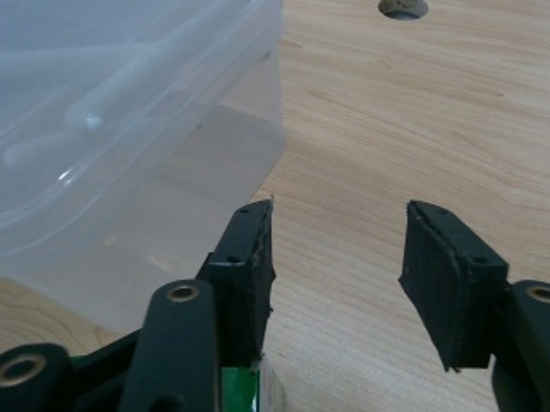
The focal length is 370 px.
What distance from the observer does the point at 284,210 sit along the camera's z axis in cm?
23.9

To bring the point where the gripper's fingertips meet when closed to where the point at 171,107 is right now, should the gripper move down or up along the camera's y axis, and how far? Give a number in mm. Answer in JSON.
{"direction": "up", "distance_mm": 44}

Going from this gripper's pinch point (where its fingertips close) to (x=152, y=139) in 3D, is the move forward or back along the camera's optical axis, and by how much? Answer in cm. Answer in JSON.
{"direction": "forward", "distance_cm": 3.1}

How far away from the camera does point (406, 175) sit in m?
0.24

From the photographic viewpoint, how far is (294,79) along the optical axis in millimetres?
313

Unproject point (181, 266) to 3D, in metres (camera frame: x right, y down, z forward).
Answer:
(-0.054, 0.035, 0.223)

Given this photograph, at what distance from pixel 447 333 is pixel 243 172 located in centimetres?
18.1

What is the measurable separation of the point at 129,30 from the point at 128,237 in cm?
11.8

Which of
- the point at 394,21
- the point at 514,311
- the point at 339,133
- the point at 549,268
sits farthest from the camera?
the point at 394,21

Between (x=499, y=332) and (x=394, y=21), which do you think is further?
(x=394, y=21)

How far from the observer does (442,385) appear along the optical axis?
171mm

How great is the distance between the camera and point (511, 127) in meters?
0.26

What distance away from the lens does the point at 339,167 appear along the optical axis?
10.00 inches

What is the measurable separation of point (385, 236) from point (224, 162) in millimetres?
107

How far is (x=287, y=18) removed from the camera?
0.37 metres

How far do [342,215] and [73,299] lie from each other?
0.532ft

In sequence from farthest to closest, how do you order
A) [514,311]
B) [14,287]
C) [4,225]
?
[14,287] → [4,225] → [514,311]

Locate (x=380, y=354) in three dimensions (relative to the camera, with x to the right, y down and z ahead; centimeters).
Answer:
(5.3, 7.4, 18.3)

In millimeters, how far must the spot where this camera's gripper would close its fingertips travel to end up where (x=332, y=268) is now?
106

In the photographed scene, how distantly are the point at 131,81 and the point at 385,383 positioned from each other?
0.556 ft

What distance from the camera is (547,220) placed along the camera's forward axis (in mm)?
213

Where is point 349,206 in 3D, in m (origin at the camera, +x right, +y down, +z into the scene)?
(0.048, 0.001, 0.234)

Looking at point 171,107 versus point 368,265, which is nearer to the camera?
point 171,107

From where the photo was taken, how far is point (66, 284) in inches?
8.75

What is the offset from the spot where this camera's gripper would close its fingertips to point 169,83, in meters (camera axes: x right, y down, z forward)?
(-0.058, -0.053, 0.033)

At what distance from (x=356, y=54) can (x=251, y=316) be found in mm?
305

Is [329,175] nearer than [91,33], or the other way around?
[91,33]
